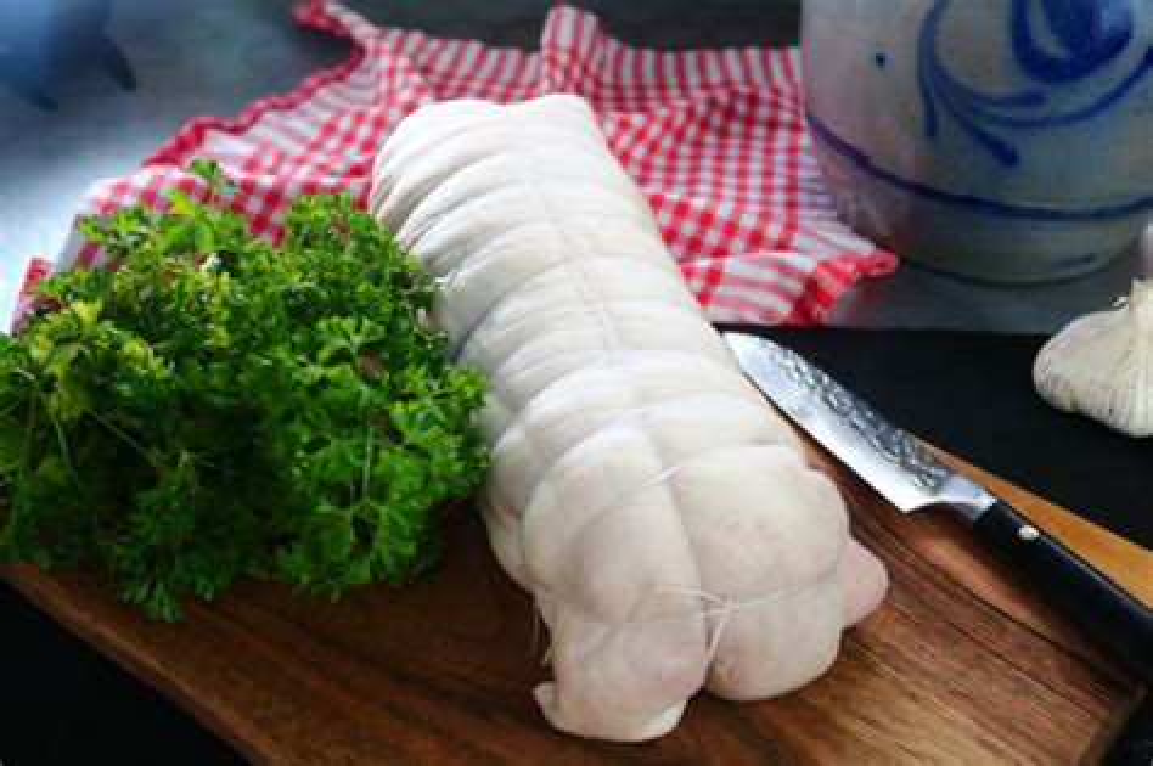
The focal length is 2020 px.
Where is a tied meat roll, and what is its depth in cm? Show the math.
Location: (619, 426)
Endpoints: (458, 105), (750, 699)
Span in pixels = √((750 − 458)² + (699 − 105)²) = 662 px
Physical span ≈ 24.0 cm
Depth = focal length × physical span / span in pixels = 2020 × 24.0 / 662 = 73.2 cm
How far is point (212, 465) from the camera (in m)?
0.732
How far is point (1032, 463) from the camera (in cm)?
89.2
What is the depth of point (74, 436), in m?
0.753
